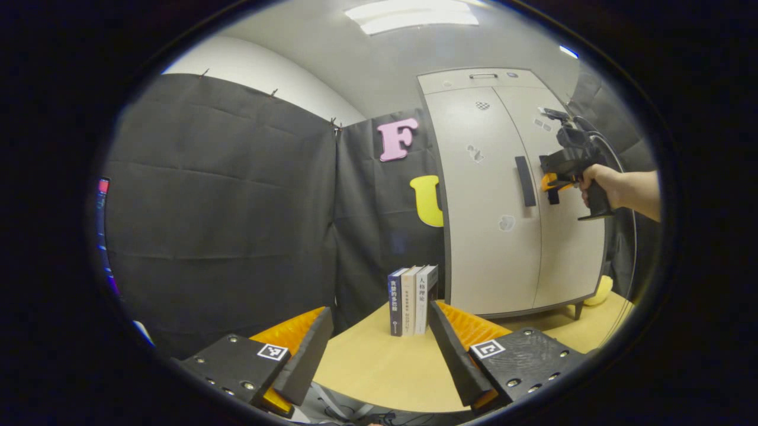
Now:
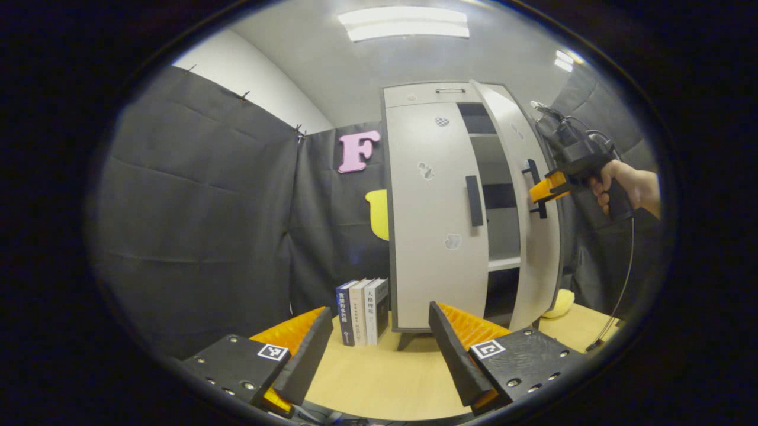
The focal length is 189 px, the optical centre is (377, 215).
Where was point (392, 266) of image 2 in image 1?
[447, 250]
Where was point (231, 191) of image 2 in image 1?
[273, 185]
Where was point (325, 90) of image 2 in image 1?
[353, 83]
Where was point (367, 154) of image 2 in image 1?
[407, 141]
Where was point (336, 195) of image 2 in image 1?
[380, 183]
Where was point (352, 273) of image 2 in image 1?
[401, 260]
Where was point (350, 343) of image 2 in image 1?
[398, 333]
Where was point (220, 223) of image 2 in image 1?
[264, 217]
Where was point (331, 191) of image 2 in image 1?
[374, 180]
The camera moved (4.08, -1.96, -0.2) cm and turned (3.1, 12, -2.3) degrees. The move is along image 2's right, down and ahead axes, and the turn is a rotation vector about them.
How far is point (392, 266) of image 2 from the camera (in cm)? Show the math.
Match in image 1: (447, 250)
Lens distortion: too large to triangulate
Depth ≈ 52.2 cm
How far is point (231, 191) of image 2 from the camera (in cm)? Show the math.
Match in image 1: (273, 185)
Lens distortion: too large to triangulate
Depth ≈ 77.4 cm
